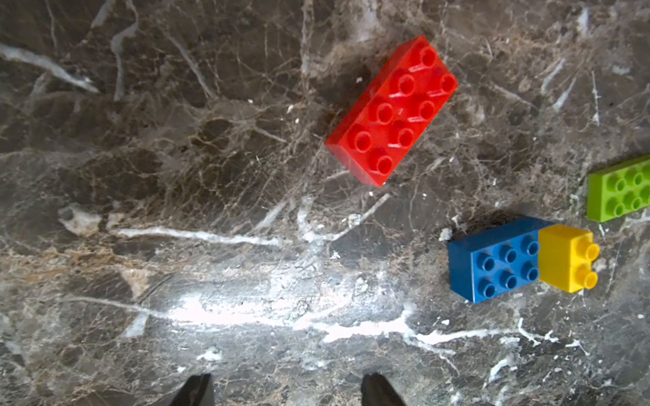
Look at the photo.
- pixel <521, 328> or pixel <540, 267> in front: pixel <540, 267>
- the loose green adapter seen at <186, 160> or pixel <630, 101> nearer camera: no loose green adapter visible
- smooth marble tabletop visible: yep
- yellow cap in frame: nope
